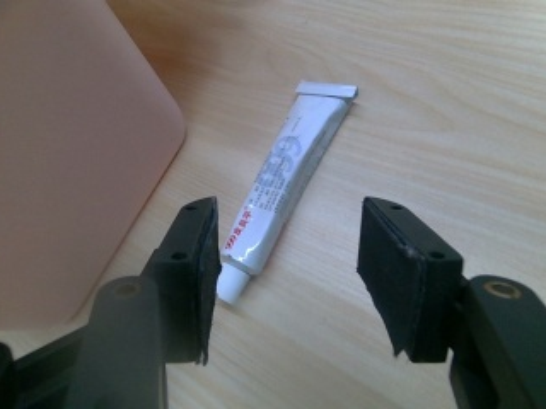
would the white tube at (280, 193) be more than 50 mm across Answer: no
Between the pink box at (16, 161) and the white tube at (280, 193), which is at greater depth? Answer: white tube
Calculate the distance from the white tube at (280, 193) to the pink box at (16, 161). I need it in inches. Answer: 4.3
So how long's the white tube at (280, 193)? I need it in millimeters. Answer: 126
